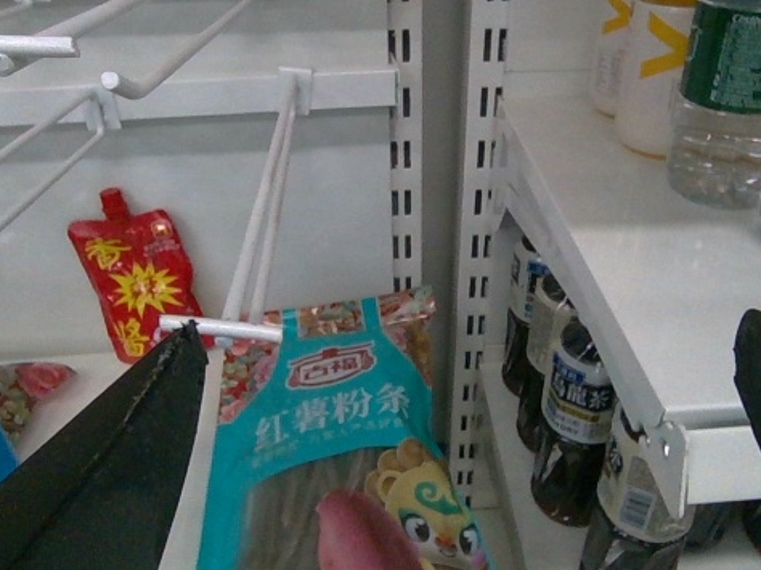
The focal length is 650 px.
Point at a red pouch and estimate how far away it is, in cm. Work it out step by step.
Location: (134, 257)
Edges: (93, 285), (183, 249)
Apparent size = sqrt((183 - 93)^2 + (285 - 249)^2) = 97 px
Real size ≈ 8.4 cm
Depth = focal length * real size / apparent size = 650 * 8.4 / 97 = 56.3 cm
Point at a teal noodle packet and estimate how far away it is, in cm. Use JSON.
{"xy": [326, 408], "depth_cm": 50.0}
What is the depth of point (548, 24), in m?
0.52
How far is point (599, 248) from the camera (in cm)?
35.1
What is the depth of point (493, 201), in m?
0.60
